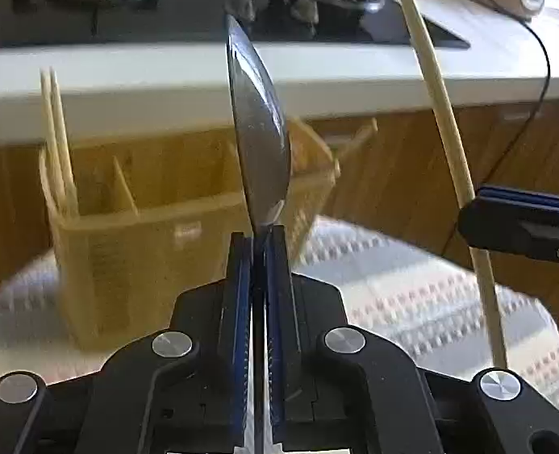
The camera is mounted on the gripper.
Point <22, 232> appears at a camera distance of 19.2 in.
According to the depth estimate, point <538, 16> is 44.8 in from the camera.
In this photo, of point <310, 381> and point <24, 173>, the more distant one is point <24, 173>.
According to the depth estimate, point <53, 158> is 10.8 in from the camera.
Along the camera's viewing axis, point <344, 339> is 3.3 in out.
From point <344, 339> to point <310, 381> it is 0.4 in.
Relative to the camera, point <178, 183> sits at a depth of 13.9 in.
